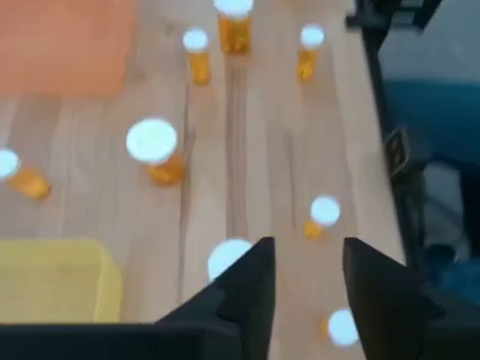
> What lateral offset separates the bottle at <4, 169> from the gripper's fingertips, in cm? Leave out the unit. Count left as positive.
+24.8
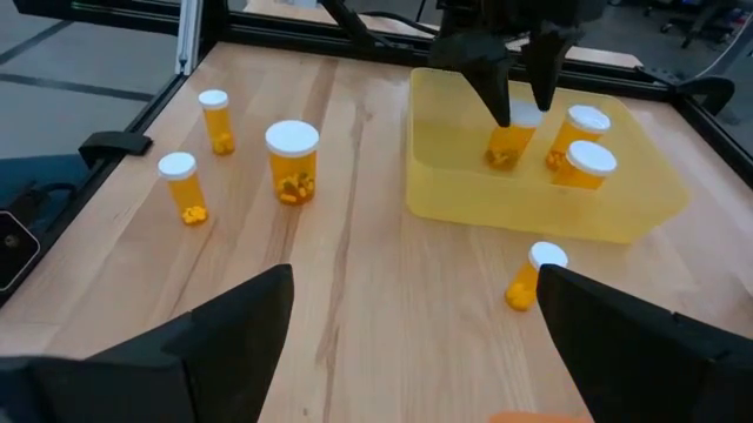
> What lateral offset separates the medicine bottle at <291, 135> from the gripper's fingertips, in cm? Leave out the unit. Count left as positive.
+8.5
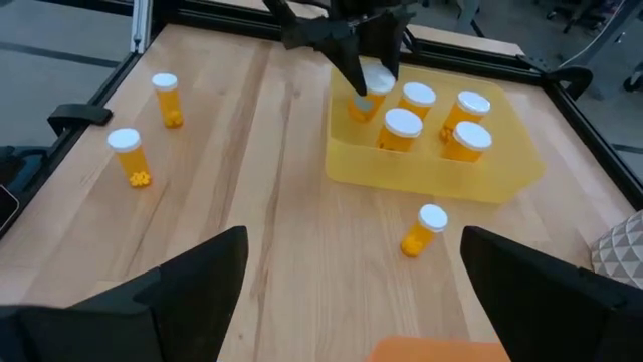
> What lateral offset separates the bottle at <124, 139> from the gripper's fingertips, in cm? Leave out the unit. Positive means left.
+19.3
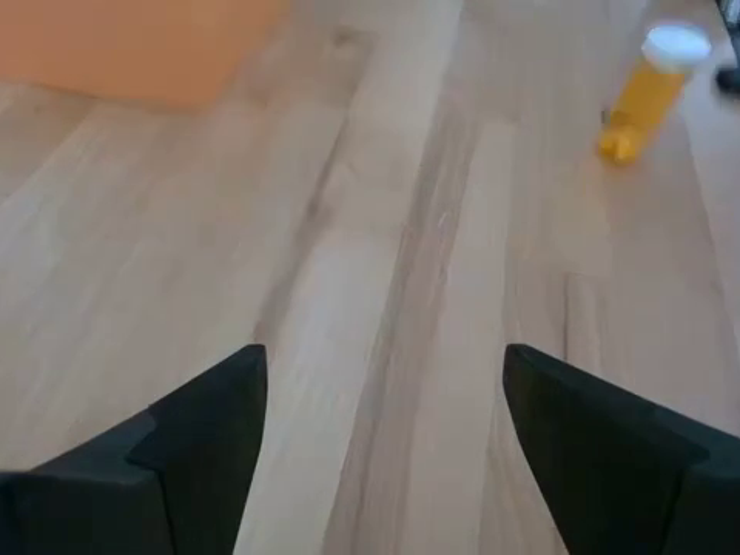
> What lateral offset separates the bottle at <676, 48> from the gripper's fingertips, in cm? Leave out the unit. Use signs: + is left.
-13.6
